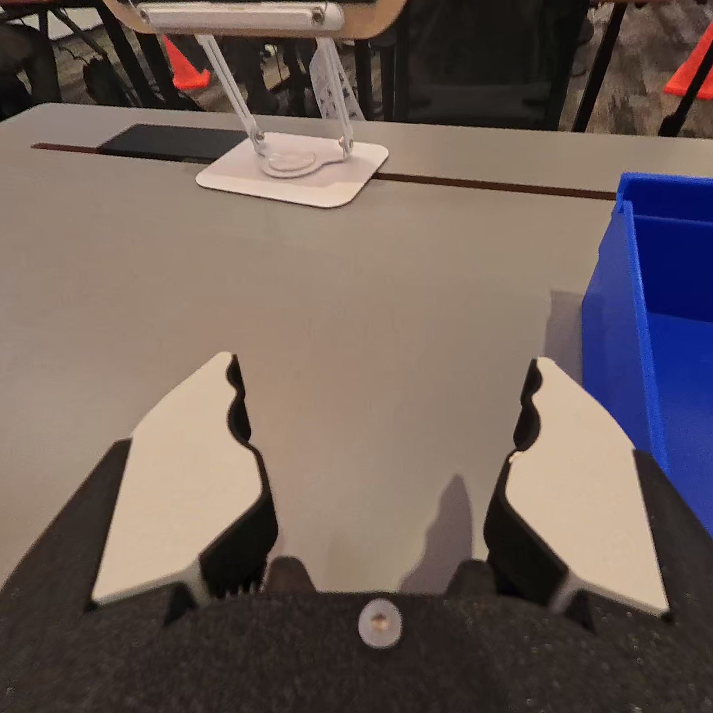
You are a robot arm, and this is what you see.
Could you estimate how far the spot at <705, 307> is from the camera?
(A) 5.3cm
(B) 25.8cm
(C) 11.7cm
B

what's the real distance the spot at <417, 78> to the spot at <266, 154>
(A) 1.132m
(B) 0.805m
B

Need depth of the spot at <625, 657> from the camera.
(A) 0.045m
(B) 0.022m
A

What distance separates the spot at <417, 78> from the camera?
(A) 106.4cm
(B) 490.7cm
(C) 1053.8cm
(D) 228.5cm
A

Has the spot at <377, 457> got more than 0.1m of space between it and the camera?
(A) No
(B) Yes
B

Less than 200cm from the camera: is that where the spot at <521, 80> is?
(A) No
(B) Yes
B

